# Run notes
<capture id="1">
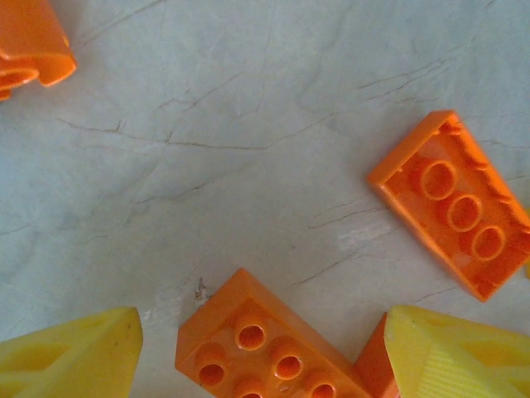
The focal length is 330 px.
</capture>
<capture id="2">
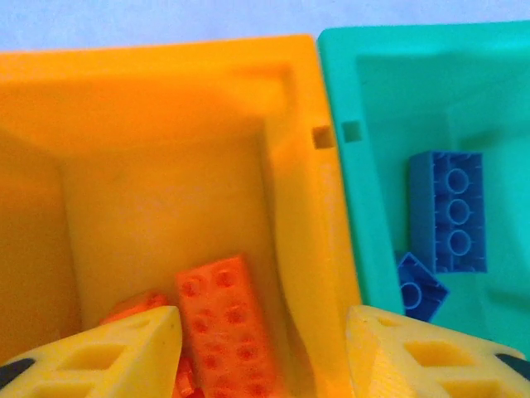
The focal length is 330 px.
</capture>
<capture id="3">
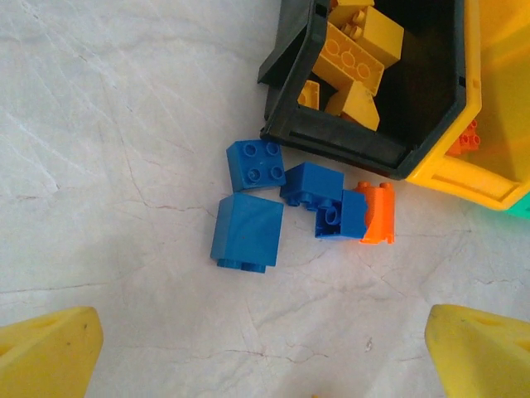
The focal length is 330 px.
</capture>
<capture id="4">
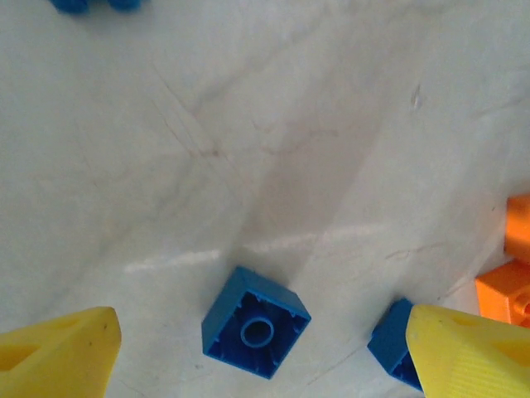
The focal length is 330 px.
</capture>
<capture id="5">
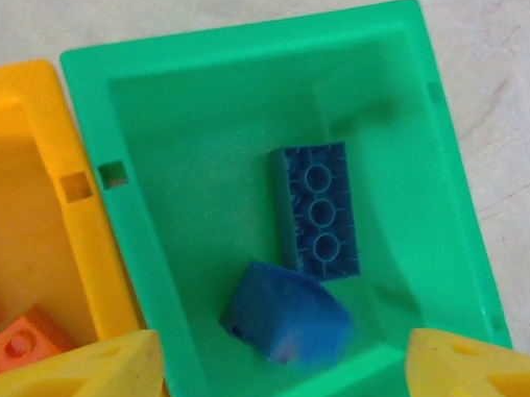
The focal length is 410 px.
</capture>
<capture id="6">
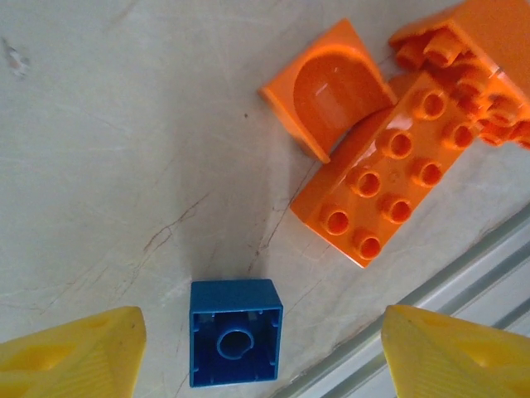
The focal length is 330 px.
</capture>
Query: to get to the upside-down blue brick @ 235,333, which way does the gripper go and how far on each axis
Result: Left 0.010 m, down 0.025 m and forward 0.019 m
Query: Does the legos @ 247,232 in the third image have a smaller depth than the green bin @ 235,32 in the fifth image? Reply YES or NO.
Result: NO
